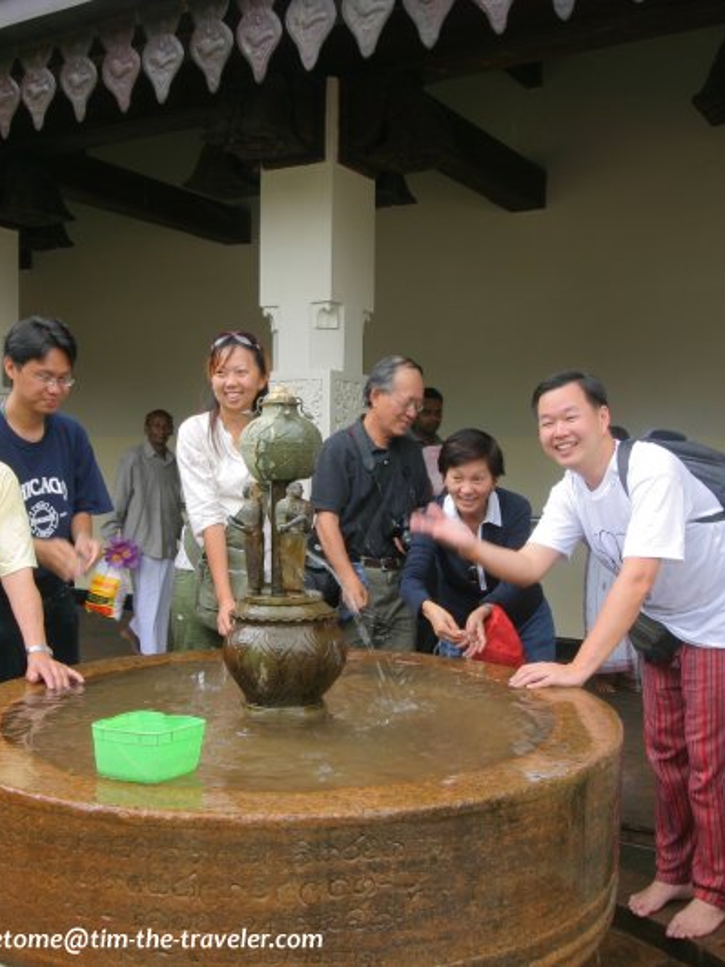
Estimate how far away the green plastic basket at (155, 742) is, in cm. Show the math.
Edge pixels: (92, 747), (204, 747)
Physical span ≈ 21.8 cm
Apparent span = 204 - 92 = 112 px
Focal length ≈ 1000 px
Distance = focal length * physical span / apparent span = 1000 * 21.8 / 112 = 194.6 cm
